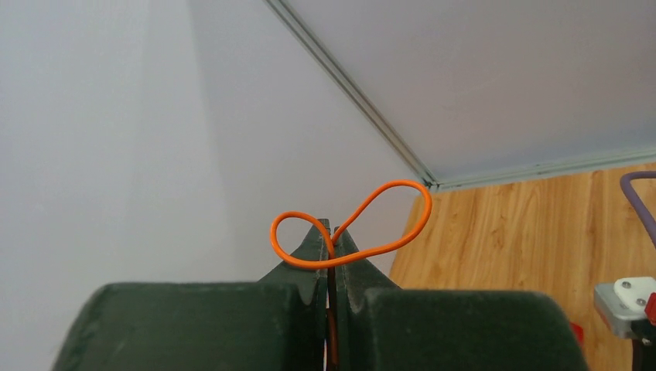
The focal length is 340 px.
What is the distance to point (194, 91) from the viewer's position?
0.618 m

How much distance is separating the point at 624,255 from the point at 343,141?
0.597 meters

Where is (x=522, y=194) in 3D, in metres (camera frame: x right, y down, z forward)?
(0.434, 0.012, 0.764)

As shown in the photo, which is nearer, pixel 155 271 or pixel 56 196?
pixel 56 196

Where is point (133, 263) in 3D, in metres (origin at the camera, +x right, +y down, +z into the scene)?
(-0.317, 0.118, 0.523)

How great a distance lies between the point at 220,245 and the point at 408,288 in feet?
1.518

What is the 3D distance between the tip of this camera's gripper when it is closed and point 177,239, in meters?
0.502

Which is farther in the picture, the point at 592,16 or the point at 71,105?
the point at 592,16

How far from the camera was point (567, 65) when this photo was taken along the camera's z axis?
0.619 m

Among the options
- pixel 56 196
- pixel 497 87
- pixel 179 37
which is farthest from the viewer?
pixel 497 87

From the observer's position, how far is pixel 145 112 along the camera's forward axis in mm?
560

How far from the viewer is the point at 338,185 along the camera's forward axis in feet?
2.685

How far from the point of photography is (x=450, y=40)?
0.670 metres

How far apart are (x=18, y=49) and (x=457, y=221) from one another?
889 millimetres

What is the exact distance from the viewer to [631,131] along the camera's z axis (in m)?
0.668

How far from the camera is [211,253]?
603 mm

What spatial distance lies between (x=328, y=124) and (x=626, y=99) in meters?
0.601

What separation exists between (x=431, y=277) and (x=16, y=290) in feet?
2.446

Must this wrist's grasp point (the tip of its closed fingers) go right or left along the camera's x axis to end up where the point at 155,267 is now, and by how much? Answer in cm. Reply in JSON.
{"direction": "left", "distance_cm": 29.1}

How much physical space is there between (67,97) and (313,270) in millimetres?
584

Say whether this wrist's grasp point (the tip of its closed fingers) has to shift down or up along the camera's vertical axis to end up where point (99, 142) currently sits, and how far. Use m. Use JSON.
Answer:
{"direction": "up", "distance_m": 0.091}

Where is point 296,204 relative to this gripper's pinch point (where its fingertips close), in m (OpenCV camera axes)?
(-0.081, 0.015, 0.585)

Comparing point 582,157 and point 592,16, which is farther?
point 582,157

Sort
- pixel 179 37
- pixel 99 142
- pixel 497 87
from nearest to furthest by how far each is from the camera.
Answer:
pixel 99 142
pixel 179 37
pixel 497 87

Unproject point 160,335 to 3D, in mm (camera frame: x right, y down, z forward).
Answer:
(-16, 14, 31)

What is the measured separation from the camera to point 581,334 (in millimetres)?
505

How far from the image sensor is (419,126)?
88.7 centimetres
